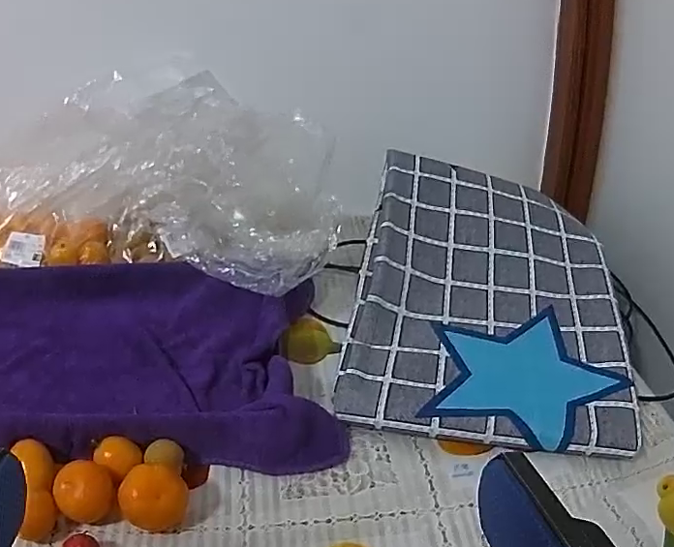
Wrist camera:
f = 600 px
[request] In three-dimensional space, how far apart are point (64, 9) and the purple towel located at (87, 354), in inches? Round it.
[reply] Just about 16 inches.
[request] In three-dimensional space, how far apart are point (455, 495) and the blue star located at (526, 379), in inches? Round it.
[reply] Just about 5 inches.
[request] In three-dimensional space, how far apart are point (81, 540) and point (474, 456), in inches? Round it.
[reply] Just about 11 inches.
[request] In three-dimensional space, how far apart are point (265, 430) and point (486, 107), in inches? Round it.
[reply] Just about 21 inches.
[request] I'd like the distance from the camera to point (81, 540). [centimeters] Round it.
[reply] It's roughly 30 centimeters from the lens.
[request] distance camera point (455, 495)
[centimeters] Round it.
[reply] I'd estimate 38 centimeters.
